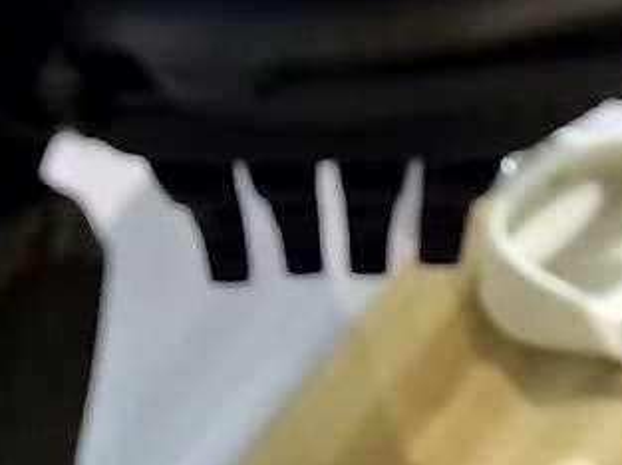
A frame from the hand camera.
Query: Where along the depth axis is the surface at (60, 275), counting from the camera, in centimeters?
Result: That's 8.2 centimeters.
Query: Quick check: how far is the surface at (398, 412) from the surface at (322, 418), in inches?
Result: Looks like 1.8 inches.
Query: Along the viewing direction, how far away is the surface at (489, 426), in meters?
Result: Roughly 0.286 meters from the viewpoint.
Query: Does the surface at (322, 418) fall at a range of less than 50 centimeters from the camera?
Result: yes
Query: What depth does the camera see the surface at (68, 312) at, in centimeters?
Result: Depth: 8.6 centimeters.
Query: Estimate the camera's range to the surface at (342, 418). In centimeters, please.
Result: Roughly 35.0 centimeters.
